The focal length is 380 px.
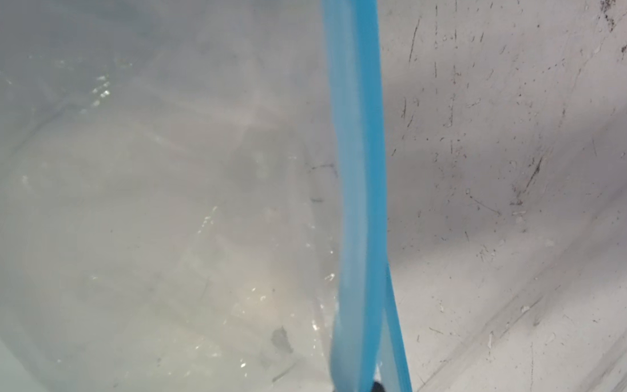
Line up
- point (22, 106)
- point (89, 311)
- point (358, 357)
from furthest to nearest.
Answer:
point (89, 311)
point (22, 106)
point (358, 357)

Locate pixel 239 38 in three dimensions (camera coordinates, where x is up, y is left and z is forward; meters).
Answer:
(0.065, 0.032, 0.174)

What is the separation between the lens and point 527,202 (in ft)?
0.78

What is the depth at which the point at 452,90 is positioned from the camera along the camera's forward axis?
206 millimetres

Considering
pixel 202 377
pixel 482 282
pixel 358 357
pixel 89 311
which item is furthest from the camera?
pixel 482 282

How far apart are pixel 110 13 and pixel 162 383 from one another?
158mm

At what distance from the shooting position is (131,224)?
181mm

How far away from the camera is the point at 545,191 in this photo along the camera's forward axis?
0.24 m

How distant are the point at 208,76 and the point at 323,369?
158mm

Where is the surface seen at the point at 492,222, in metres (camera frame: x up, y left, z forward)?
(-0.016, -0.114, 0.234)

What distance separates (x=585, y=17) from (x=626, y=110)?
0.07 m

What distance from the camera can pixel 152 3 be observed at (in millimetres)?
164

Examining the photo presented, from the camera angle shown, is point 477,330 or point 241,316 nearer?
point 241,316

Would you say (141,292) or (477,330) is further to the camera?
(477,330)

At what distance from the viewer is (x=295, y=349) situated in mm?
217

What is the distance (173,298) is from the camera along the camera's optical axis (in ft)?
0.63

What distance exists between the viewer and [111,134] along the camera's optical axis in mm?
171

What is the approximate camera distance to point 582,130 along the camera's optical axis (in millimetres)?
237

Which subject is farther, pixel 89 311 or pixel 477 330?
pixel 477 330

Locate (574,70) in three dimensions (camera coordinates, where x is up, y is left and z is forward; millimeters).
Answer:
(75, -166, 225)

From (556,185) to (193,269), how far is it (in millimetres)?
228

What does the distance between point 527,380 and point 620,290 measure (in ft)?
0.34

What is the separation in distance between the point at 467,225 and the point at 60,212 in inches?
8.09
